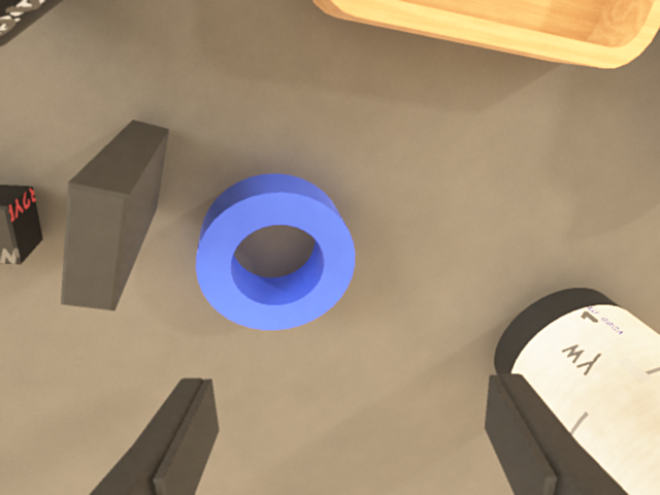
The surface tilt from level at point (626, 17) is 90 deg.
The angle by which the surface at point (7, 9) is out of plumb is 13 deg.
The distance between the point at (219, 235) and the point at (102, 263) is 4.9 centimetres.
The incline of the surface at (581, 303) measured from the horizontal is 89 deg.
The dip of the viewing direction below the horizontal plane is 60 deg.
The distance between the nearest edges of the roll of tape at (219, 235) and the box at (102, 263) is 1.6 centimetres.
